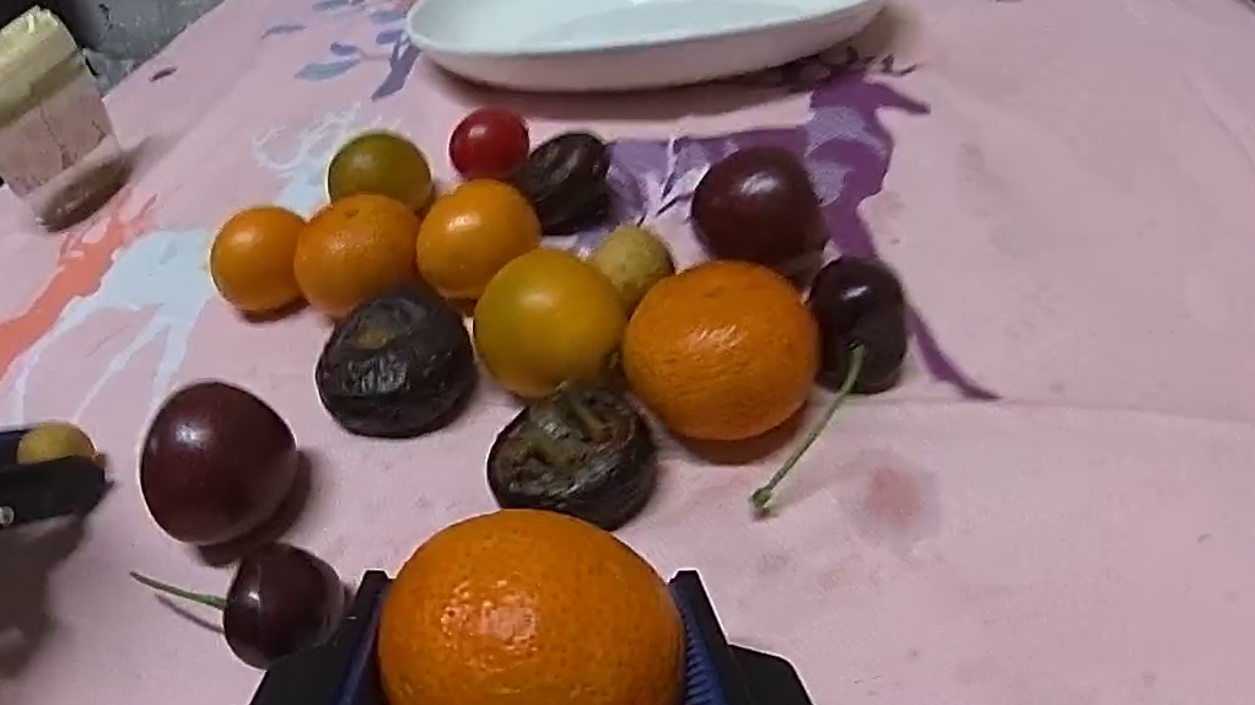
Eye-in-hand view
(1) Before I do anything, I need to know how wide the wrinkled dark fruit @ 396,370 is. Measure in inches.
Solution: My estimate is 1.6 inches.
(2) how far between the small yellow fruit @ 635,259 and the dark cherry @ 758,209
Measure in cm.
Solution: Just about 3.6 centimeters.
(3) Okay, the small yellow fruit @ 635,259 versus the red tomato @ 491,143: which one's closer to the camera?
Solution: Looks like the small yellow fruit.
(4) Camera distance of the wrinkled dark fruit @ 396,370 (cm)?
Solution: Around 18.8 centimeters.
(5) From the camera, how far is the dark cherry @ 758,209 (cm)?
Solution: Maybe 19.0 centimeters.
